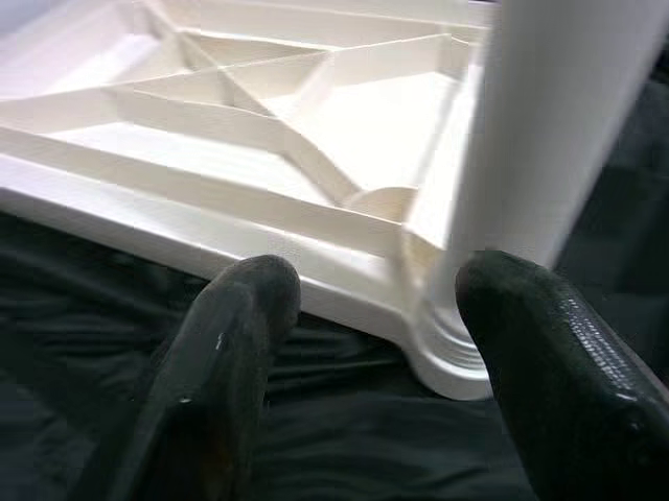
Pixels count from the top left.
The z-distance from the camera to the point at x=26, y=210 is 0.24 meters.
The point at x=247, y=459 sits 0.07 meters from the camera.
Between the point at x=521, y=305 and the point at x=94, y=134, the greater distance from the camera belongs to the point at x=94, y=134.
Relative to the camera, the point at x=599, y=324 sits at a depth of 0.06 meters.
